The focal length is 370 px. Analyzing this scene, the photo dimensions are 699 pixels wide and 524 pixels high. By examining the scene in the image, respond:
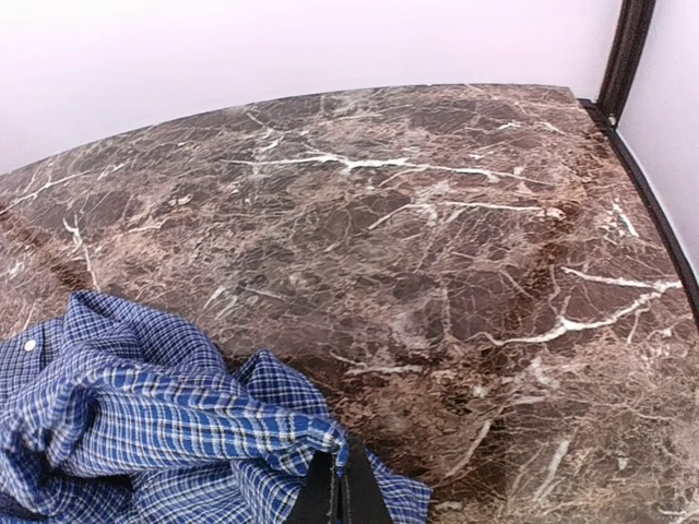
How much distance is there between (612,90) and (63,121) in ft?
2.595

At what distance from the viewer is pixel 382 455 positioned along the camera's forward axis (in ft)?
0.653

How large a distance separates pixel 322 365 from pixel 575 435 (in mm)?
170

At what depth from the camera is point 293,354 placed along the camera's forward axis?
245 millimetres

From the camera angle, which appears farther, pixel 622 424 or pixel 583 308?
pixel 583 308

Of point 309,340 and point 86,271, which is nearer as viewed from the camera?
point 309,340

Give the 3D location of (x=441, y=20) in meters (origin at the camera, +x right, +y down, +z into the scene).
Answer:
(0.113, -0.269, 0.344)

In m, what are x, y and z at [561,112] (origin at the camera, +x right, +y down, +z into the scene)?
(0.254, -0.171, 0.352)

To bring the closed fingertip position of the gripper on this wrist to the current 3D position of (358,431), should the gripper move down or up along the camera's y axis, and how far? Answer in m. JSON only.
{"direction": "down", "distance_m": 0.050}

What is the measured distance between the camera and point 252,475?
0.133 meters

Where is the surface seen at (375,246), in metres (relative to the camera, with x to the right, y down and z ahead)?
(0.027, -0.013, 0.285)

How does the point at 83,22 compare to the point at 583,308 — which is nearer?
the point at 583,308

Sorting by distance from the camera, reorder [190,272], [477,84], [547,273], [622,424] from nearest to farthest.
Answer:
[622,424] → [547,273] → [190,272] → [477,84]

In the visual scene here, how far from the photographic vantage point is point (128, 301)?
0.910ft

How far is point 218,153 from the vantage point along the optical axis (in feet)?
1.276

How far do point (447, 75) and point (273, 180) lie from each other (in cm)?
24.7

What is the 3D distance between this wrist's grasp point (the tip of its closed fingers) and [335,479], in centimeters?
2.2

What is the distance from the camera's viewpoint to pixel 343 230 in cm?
29.9

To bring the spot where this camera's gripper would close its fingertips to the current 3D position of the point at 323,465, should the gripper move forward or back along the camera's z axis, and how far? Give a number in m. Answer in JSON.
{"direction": "back", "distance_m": 0.017}

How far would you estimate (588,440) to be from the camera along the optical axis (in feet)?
0.583

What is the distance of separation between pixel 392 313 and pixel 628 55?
0.420 meters

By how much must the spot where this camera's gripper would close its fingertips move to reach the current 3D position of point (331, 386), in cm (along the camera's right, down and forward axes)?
(-0.6, 2.7, 13.5)

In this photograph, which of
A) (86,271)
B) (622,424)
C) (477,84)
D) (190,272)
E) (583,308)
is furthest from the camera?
(477,84)

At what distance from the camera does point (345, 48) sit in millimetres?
383

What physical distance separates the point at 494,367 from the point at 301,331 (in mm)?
131

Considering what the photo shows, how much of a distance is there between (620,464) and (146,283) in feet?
1.266

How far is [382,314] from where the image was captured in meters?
0.252
